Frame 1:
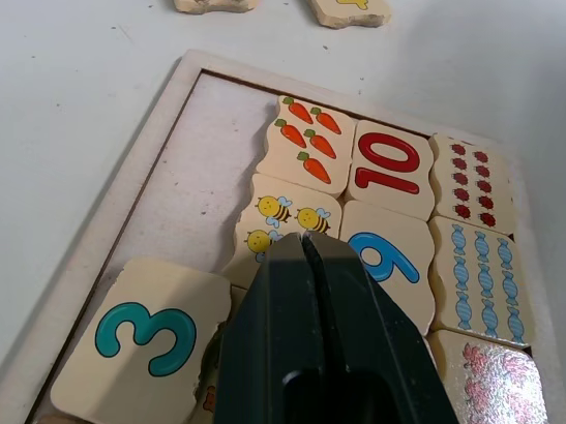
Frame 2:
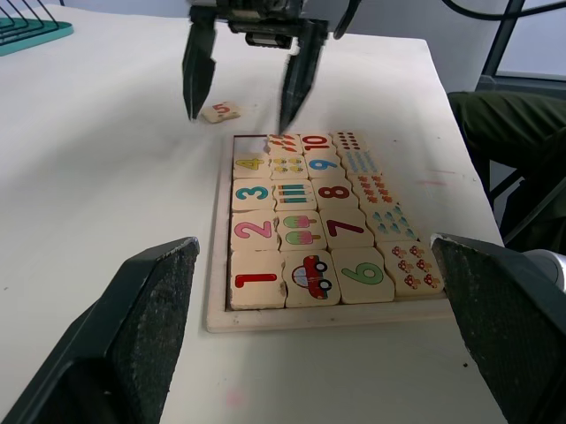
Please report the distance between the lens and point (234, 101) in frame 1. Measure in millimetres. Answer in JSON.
{"answer_mm": 138}
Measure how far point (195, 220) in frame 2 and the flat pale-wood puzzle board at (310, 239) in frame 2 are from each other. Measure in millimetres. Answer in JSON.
{"answer_mm": 72}
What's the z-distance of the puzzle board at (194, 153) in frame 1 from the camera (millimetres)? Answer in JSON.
{"answer_mm": 122}
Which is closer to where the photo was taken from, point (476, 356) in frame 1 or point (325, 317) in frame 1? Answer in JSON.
{"answer": "point (325, 317) in frame 1"}
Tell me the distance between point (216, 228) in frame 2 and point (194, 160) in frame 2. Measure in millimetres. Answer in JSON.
{"answer_mm": 84}
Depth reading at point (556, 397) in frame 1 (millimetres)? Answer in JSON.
{"answer_mm": 106}
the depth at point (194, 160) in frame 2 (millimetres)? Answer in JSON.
{"answer_mm": 272}
